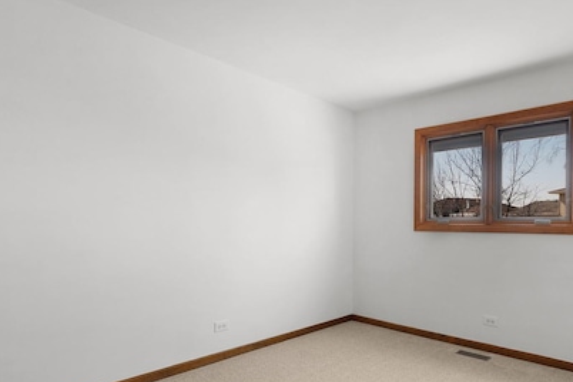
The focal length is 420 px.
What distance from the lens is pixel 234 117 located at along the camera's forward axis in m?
3.86

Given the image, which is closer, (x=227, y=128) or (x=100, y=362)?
(x=100, y=362)

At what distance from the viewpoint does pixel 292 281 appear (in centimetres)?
428

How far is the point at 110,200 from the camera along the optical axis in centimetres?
307

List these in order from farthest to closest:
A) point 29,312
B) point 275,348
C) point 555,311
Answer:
point 275,348 → point 555,311 → point 29,312

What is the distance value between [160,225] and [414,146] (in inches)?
106

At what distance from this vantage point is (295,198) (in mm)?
4370

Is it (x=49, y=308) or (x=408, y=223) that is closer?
(x=49, y=308)

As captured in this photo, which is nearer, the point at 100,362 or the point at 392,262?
the point at 100,362

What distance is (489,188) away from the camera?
3723mm

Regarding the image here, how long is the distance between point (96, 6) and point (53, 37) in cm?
34

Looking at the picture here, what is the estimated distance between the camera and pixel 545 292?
327 centimetres

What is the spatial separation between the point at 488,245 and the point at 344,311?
1.90 m

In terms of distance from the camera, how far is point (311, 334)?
14.2ft

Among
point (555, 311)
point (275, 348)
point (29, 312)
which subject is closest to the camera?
point (29, 312)

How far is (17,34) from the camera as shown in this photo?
9.04 feet

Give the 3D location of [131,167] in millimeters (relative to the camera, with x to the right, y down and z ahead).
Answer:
(-1095, -158, 3192)

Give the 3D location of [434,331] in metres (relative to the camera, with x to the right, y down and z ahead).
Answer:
(1.52, 1.44, 4.05)

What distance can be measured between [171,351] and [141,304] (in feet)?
1.54

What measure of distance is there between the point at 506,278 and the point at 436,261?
0.72m

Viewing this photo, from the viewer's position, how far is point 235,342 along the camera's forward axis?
374 centimetres

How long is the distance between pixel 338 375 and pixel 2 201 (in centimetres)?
251

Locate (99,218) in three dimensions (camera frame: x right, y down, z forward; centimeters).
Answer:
(-125, 20, 301)
